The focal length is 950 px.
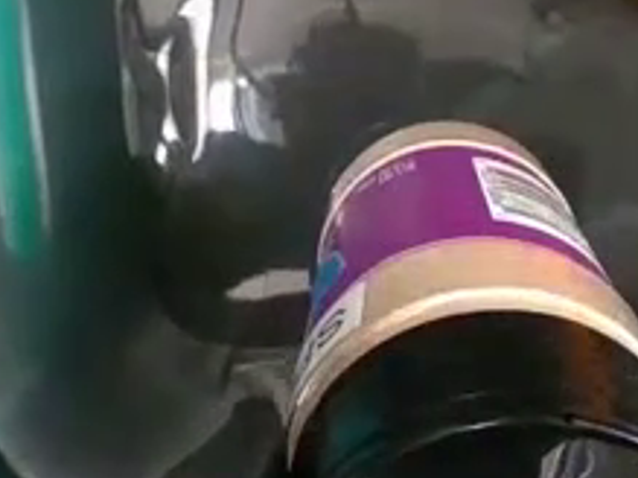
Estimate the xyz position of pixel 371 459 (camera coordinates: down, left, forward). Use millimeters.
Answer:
(18, -5, 78)

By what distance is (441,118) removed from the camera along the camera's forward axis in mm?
221

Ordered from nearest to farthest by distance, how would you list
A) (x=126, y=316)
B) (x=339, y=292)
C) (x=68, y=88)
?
(x=339, y=292), (x=68, y=88), (x=126, y=316)

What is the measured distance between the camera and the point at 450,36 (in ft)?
0.72

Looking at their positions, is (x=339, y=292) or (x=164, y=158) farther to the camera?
(x=164, y=158)

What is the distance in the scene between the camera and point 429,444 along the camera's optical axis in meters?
0.08

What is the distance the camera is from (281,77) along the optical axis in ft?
0.73

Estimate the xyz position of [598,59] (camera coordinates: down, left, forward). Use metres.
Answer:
(-0.042, -0.066, 0.219)

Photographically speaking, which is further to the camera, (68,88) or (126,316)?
(126,316)

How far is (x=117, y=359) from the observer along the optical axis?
0.19 metres

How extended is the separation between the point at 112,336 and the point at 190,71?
6.5 centimetres

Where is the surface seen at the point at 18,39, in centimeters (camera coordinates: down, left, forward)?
(-3.3, 4.9, 16.3)

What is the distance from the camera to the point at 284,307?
230 mm

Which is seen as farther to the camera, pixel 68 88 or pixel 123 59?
pixel 123 59

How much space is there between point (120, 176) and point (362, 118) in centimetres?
5.6

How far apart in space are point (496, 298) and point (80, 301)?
10.8 cm

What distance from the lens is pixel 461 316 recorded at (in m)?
0.09

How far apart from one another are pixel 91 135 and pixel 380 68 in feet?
0.22

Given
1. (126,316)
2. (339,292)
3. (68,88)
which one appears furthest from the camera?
(126,316)

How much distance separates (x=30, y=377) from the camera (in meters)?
0.16

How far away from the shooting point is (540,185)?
0.15 meters

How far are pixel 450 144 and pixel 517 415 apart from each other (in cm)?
8.5

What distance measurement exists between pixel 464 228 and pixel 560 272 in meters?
0.01
